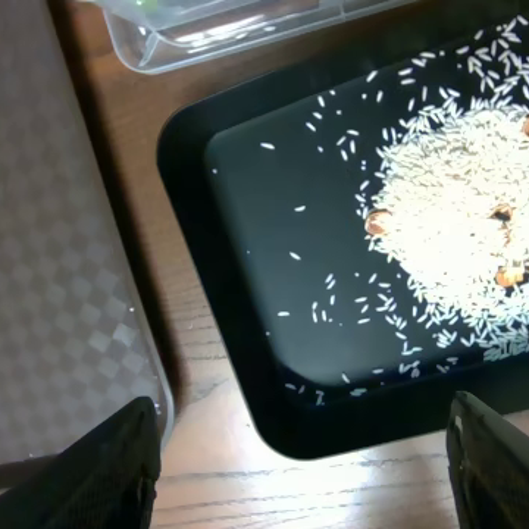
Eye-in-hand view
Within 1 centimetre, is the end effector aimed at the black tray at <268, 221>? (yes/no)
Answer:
no
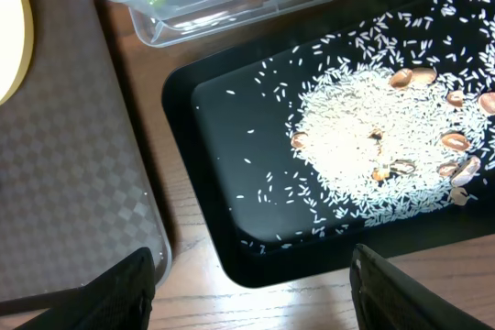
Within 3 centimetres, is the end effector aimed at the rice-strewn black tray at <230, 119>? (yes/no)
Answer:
yes
